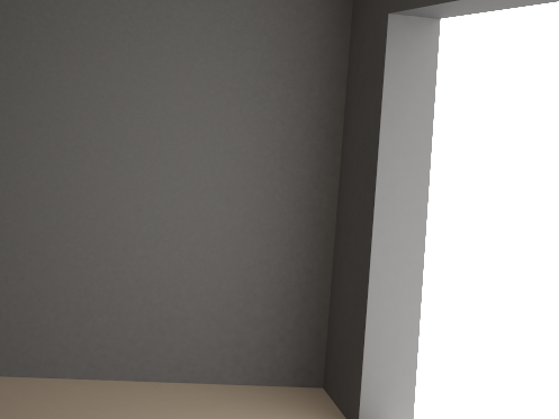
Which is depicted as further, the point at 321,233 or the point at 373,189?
the point at 321,233

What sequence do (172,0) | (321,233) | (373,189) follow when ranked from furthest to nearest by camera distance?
1. (321,233)
2. (172,0)
3. (373,189)

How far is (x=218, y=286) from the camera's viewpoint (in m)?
5.99

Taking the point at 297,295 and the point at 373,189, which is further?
the point at 297,295

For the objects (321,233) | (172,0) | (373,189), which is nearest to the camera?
(373,189)

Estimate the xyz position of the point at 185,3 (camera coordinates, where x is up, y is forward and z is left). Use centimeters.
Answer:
(121, 572, 57)

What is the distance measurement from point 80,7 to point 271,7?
115 cm

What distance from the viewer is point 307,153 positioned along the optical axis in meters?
5.99

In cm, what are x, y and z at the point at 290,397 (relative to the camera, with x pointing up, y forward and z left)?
(-104, 597, -6)

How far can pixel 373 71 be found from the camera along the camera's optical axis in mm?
5433

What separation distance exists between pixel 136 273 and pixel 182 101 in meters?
1.02

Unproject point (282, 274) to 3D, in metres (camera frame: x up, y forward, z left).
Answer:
(-0.37, 6.06, -0.02)

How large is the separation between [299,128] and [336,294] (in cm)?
99

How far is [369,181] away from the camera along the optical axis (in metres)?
5.44

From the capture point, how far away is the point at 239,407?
5.71 meters

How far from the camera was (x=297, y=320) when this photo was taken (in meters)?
6.11

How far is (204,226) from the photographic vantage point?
19.4ft

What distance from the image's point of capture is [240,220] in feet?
19.6

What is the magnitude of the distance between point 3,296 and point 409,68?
2.64 metres

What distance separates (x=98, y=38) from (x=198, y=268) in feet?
4.84

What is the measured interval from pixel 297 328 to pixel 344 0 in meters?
1.99

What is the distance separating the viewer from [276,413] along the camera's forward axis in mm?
5658

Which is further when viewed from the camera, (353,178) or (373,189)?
(353,178)
